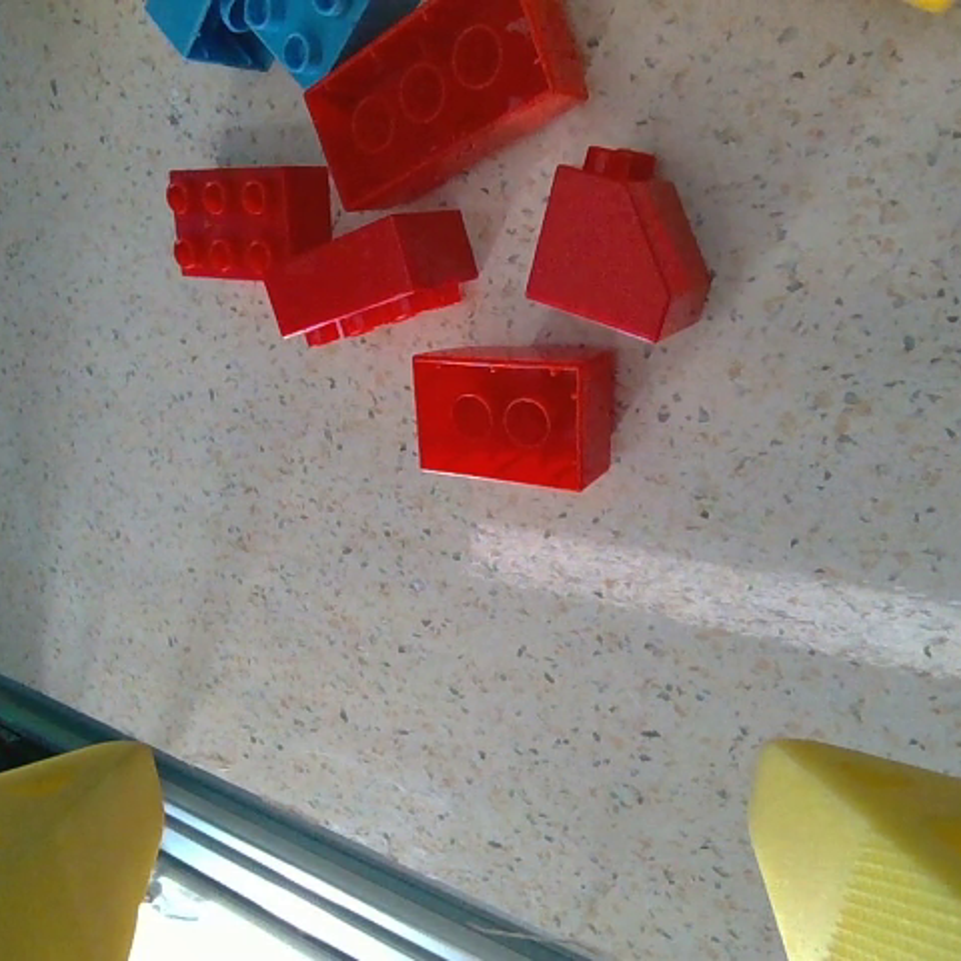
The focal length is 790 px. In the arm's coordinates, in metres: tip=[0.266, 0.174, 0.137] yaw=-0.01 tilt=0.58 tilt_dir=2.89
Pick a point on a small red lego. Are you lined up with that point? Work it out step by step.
Small red lego: at (619, 261)
Where the gripper would land: (724, 484)
Gap right in the picture: about -0.019 m
Gap up in the picture: about 0.055 m
Picture right, in the arm's axes = (cos(yaw), sin(yaw)) = (cos(-0.01), sin(-0.01)) = (1.000, -0.010)
Picture up, in the arm's axes = (-sin(yaw), cos(yaw)) = (0.010, 1.000)
Move = gap right * picture right + gap up * picture up = -0.019 * (1.000, -0.010) + 0.055 * (0.010, 1.000) = (-0.018, 0.055) m
Target = tip + move = (0.266, 0.174) + (-0.018, 0.055) = (0.248, 0.229) m
Length of the move = sqrt((-0.018)^2 + 0.055^2) = 0.058 m
Lined up (within 0.02 m)? 0.058 >= 0.02, so no
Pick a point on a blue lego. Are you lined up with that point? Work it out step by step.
Blue lego: at (311, 35)
Where the gripper would land: (724, 484)
Gap right in the picture: about -0.106 m
Gap up in the picture: about 0.108 m
Picture right, in the arm's axes = (cos(yaw), sin(yaw)) = (cos(-0.01), sin(-0.01)) = (1.000, -0.010)
Picture up, in the arm's axes = (-sin(yaw), cos(yaw)) = (0.010, 1.000)
Move = gap right * picture right + gap up * picture up = -0.106 * (1.000, -0.010) + 0.108 * (0.010, 1.000) = (-0.105, 0.109) m
Target = tip + move = (0.266, 0.174) + (-0.105, 0.109) = (0.161, 0.283) m
Length of the move = sqrt((-0.105)^2 + 0.109^2) = 0.151 m
Lined up (within 0.02 m)? 0.151 >= 0.02, so no
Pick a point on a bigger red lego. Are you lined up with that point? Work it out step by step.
Bigger red lego: at (467, 75)
Where the gripper would land: (724, 484)
Gap right in the picture: about -0.059 m
Gap up in the picture: about 0.094 m
Picture right, in the arm's axes = (cos(yaw), sin(yaw)) = (cos(-0.01), sin(-0.01)) = (1.000, -0.010)
Picture up, in the arm's axes = (-sin(yaw), cos(yaw)) = (0.010, 1.000)
Move = gap right * picture right + gap up * picture up = -0.059 * (1.000, -0.010) + 0.094 * (0.010, 1.000) = (-0.058, 0.095) m
Target = tip + move = (0.266, 0.174) + (-0.058, 0.095) = (0.208, 0.269) m
Length of the move = sqrt((-0.058)^2 + 0.095^2) = 0.111 m
Lined up (within 0.02 m)? 0.111 >= 0.02, so no
